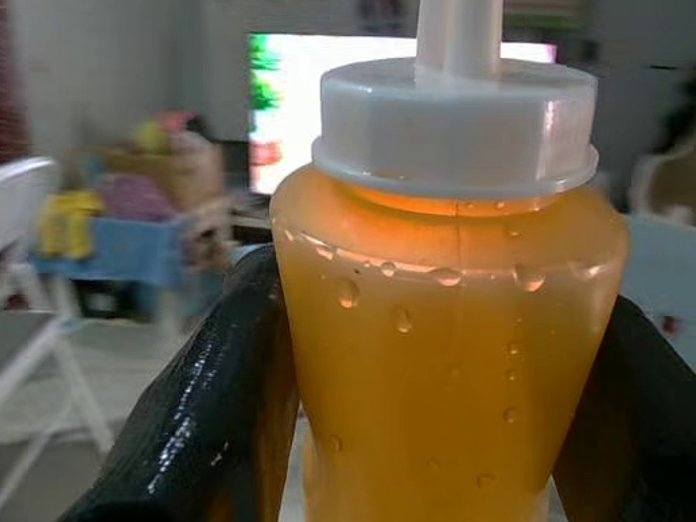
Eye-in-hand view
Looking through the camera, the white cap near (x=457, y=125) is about 6 cm away.
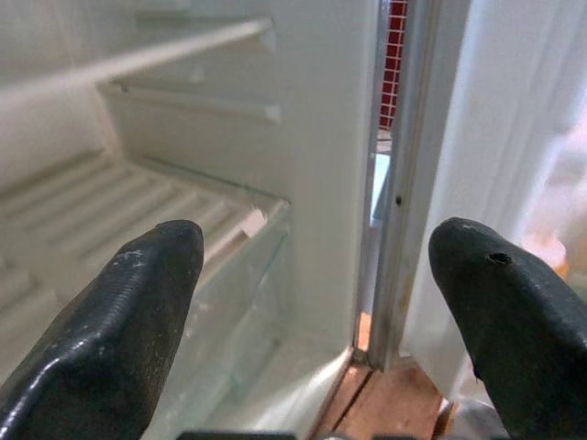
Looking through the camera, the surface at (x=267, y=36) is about 30 cm away.
